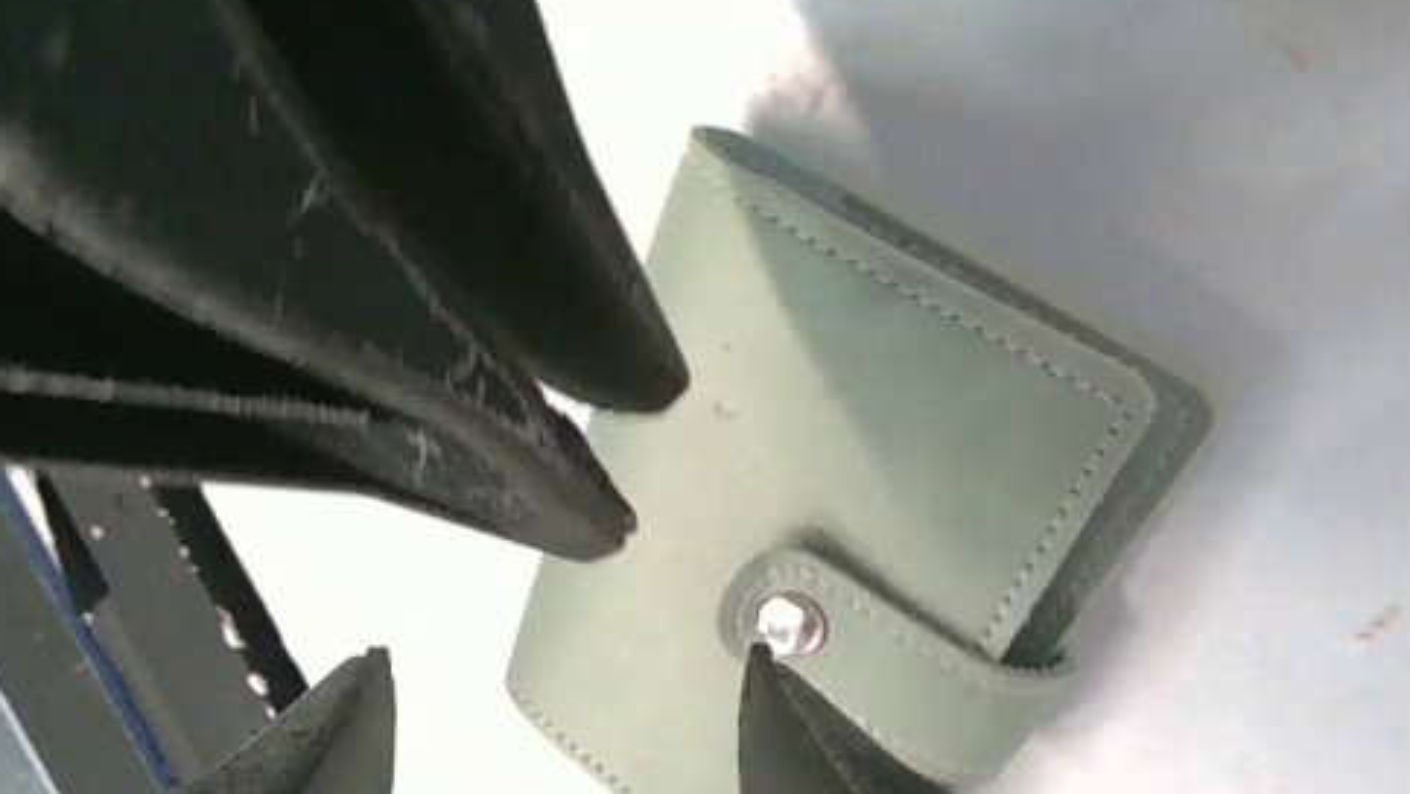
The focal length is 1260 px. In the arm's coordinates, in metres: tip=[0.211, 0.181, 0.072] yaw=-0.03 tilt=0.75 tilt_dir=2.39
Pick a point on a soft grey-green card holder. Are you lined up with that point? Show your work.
Soft grey-green card holder: at (897, 480)
Going straight down, the gripper lands at: (740, 555)
Error right in the picture ≈ 0.022 m
Error up in the picture ≈ 0.016 m
Picture right, in the arm's axes = (cos(yaw), sin(yaw)) = (cos(-0.03), sin(-0.03)) = (1.000, -0.030)
Picture up, in the arm's axes = (-sin(yaw), cos(yaw)) = (0.030, 1.000)
Move = error right * picture right + error up * picture up = 0.022 * (1.000, -0.030) + 0.016 * (0.030, 1.000) = (0.022, 0.015) m
New position = tip + move = (0.211, 0.181) + (0.022, 0.015) = (0.233, 0.196) m
Distance to move = sqrt(0.022^2 + 0.015^2) = 0.027 m
Lined up (within 0.02 m)? 0.027 >= 0.02, so no
